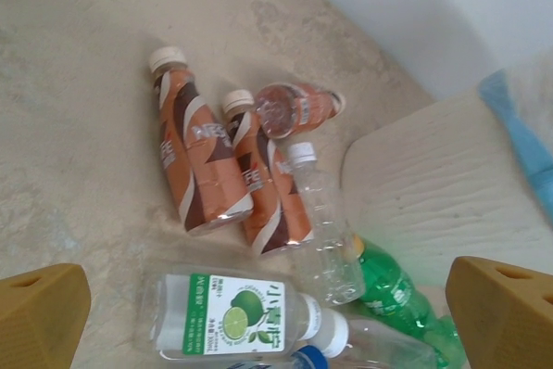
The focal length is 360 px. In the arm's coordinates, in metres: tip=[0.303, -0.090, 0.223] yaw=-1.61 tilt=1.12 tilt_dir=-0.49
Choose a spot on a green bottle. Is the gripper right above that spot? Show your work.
Green bottle: pixel (391, 299)
Spot straight below the gripper: (47, 309)
Gap right in the picture ≈ 0.322 m
Gap up in the picture ≈ 0.023 m
Picture right, in the arm's axes = (cos(yaw), sin(yaw)) = (cos(-1.61), sin(-1.61)) = (-0.039, -0.999)
Picture up, in the arm's axes = (-sin(yaw), cos(yaw)) = (0.999, -0.039)
Move = gap right · picture right + gap up · picture up = 0.322 · (-0.039, -0.999) + 0.023 · (0.999, -0.039) = (0.010, -0.323) m
Goal = tip + move = (0.303, -0.090) + (0.010, -0.323) = (0.313, -0.413) m
Distance to move = √(0.010² + (-0.323)²) = 0.323 m
Lined up (within 0.02 m)? 0.323 ≥ 0.02, so no
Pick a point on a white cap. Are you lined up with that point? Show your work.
White cap: pixel (332, 338)
Spot straight below the gripper: (47, 309)
Gap right in the picture ≈ 0.222 m
Gap up in the picture ≈ -0.015 m
Picture right, in the arm's axes = (cos(yaw), sin(yaw)) = (cos(-1.61), sin(-1.61)) = (-0.039, -0.999)
Picture up, in the arm's axes = (-sin(yaw), cos(yaw)) = (0.999, -0.039)
Move = gap right · picture right + gap up · picture up = 0.222 · (-0.039, -0.999) + (-0.015) · (0.999, -0.039) = (-0.024, -0.221) m
Goal = tip + move = (0.303, -0.090) + (-0.024, -0.221) = (0.279, -0.311) m
Distance to move = √((-0.024)² + (-0.221)²) = 0.222 m
Lined up (within 0.02 m)? 0.222 ≥ 0.02, so no
